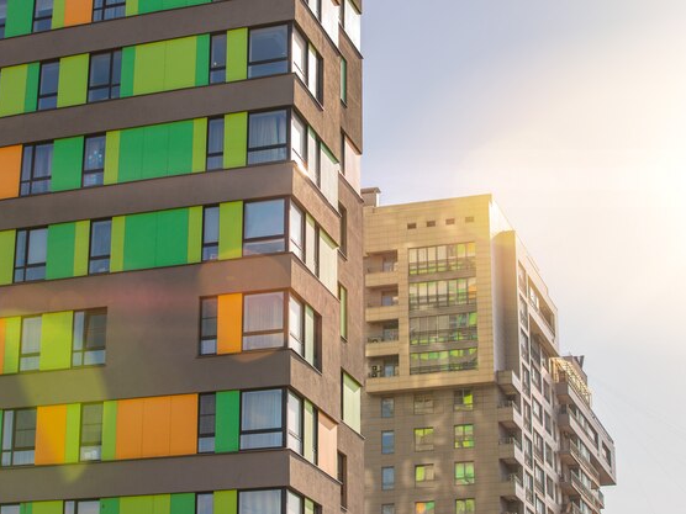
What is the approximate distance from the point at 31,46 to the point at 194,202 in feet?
33.7

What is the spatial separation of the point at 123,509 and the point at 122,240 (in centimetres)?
973

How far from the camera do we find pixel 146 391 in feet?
161

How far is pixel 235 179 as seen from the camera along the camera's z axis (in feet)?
167

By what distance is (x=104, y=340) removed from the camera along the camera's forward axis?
50.6 m

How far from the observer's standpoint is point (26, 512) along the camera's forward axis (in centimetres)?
4899

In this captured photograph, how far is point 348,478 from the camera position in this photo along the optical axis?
54.4 m

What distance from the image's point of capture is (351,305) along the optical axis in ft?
187

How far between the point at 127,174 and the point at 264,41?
7008mm

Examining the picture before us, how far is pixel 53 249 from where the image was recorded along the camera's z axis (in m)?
52.5

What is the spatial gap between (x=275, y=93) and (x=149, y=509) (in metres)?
15.4

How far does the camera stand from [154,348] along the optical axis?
49651 mm

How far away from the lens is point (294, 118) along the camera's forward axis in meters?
51.9

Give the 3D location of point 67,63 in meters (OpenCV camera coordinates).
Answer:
(-10.55, -7.41, 55.05)

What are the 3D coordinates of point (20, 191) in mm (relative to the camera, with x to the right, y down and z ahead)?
(-12111, -2454, 54021)

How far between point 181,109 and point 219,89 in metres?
1.55

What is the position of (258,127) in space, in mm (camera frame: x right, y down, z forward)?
(-3044, -4666, 51841)

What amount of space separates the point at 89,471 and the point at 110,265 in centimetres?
749
